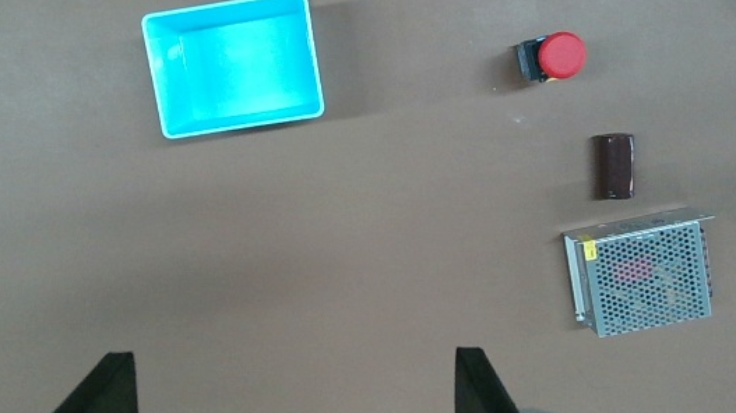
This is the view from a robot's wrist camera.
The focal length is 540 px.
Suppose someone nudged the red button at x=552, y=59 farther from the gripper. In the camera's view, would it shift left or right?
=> Right.
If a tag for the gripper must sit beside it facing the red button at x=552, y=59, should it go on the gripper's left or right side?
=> Right.
